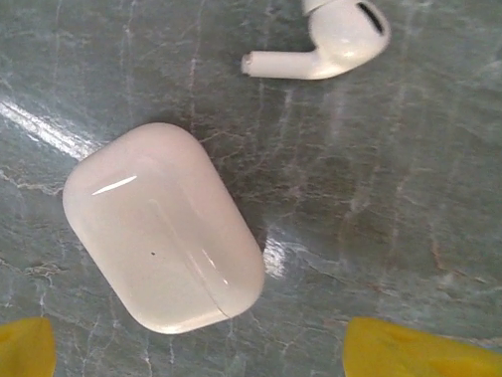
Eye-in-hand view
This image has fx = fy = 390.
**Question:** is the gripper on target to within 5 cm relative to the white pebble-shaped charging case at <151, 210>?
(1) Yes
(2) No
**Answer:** (1) Yes

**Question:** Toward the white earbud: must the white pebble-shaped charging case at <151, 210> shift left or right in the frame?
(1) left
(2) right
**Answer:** (2) right

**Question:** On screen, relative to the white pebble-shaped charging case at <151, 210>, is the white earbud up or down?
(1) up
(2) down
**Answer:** (1) up

